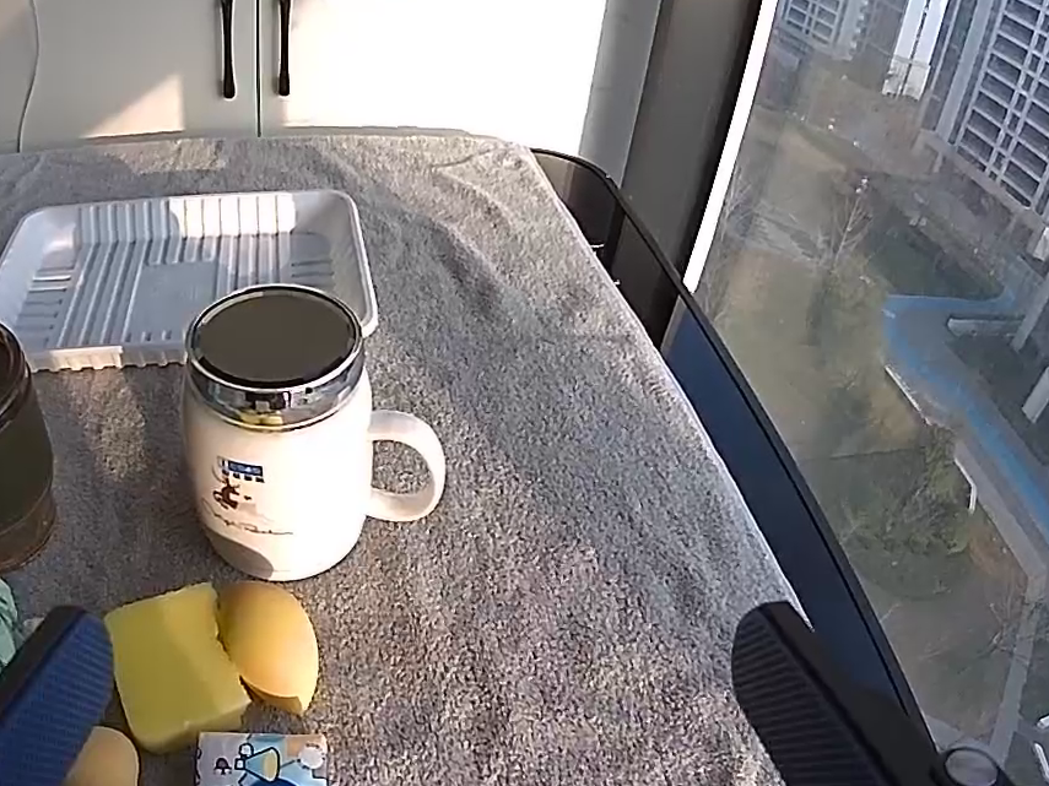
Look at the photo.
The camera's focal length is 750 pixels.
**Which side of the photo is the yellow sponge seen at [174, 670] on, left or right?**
Left.

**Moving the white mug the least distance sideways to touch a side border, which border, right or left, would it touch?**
Left.

